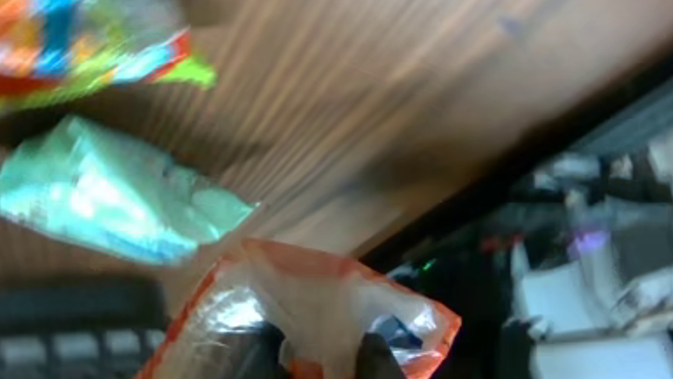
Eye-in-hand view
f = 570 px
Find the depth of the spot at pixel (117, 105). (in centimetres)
Somewhere near 24.4 centimetres.
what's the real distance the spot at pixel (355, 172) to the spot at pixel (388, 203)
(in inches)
I'd say 2.7 inches.
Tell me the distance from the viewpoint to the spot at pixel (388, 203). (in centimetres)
The spot at pixel (388, 203) sits about 41.3 centimetres away.
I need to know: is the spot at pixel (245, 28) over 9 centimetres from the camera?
Yes.
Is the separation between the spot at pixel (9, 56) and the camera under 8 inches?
Yes.
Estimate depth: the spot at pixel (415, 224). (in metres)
Around 0.453 metres.
